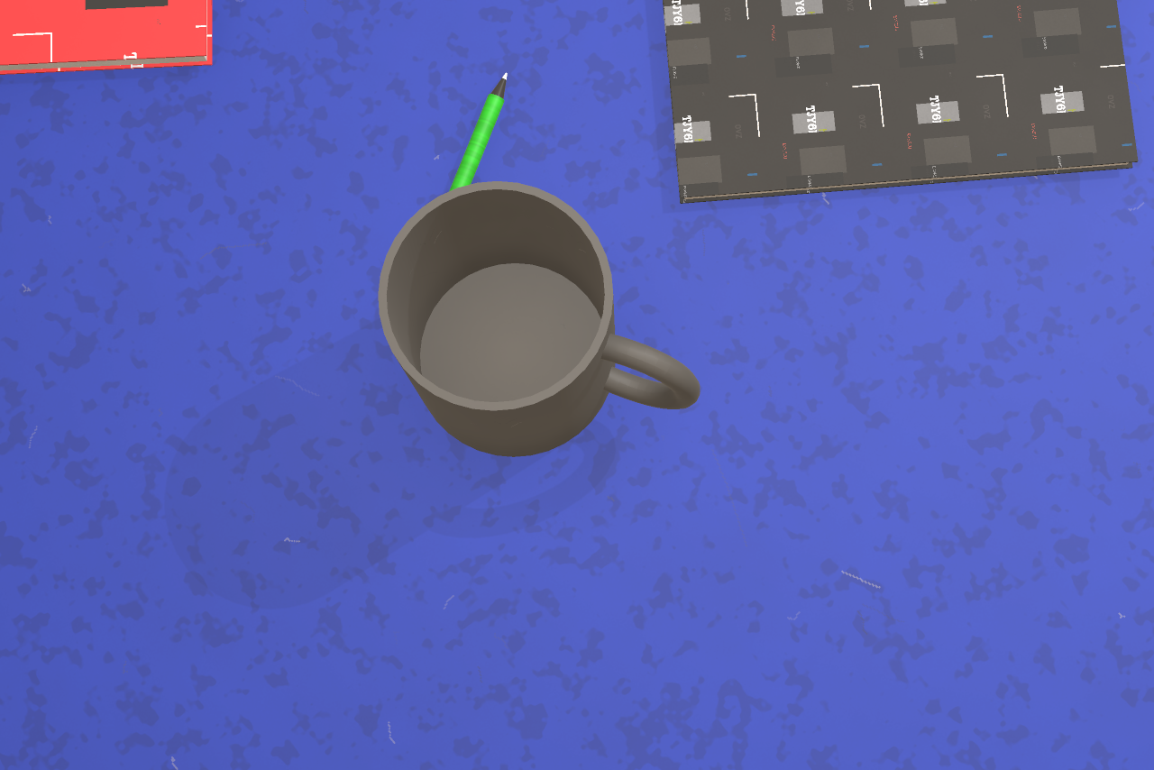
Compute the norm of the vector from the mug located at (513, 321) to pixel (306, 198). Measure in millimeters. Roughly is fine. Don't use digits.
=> one hundred three millimetres
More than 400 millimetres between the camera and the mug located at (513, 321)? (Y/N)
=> Y
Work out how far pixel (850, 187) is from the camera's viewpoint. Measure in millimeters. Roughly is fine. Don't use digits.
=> seven hundred eighty-four millimetres
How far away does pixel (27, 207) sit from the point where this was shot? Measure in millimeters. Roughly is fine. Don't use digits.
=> seven hundred ninety-four millimetres
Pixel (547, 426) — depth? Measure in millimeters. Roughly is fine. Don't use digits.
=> seven hundred thirteen millimetres
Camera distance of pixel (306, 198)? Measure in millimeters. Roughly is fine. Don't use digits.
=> seven hundred ninety-one millimetres
